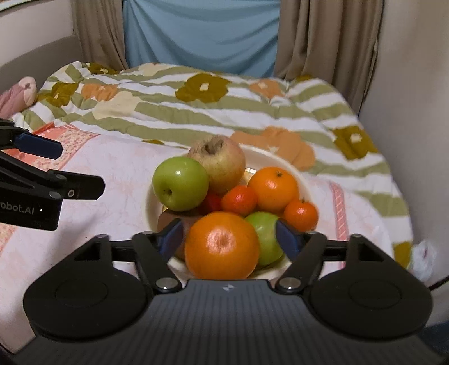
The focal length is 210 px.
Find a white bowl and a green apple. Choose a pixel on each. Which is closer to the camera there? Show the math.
White bowl: at (258, 159), depth ≈ 29.6 cm
Green apple: at (180, 179), depth ≈ 18.5 cm
Depths: 18.5 < 29.6
Closer to the camera: green apple
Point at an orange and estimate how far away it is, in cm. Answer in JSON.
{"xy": [222, 248], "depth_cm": 13.8}
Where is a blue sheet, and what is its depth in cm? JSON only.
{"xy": [225, 36], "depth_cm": 120.3}
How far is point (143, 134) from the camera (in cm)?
70.3
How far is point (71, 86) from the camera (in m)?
0.84
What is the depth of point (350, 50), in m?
0.94
